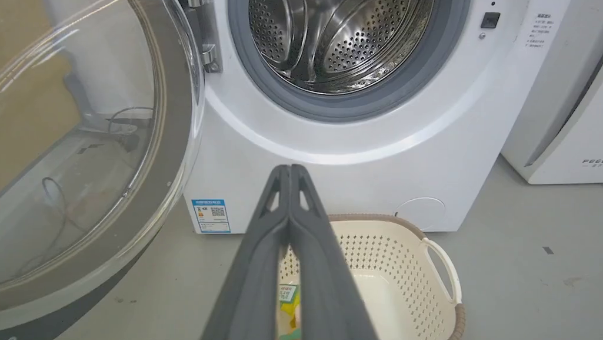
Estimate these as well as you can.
[request] Depth to the point at (x=200, y=316), please. Measure in centimetres.
[reply] 55.4
[request] Need depth of the point at (x=324, y=93) from the camera. Measure in centimetres.
[reply] 50.1
[request] is the point at (x=469, y=6) further away than 80 cm from cam
(Y/N)
[reply] N.
[request] From the camera, how far is the point at (x=520, y=40)? Measure in centimetres.
[reply] 40.0
[request] Pick the nearer of the point at (x=409, y=262) and the point at (x=502, y=177).
[reply] point at (x=409, y=262)
[request] I'd like the distance from the camera to the point at (x=338, y=164). Measure in centimetres.
[reply] 53.9
[request] How far do you reckon the point at (x=324, y=93) is from the point at (x=502, y=177)? Measure in centimetres.
[reply] 69.2
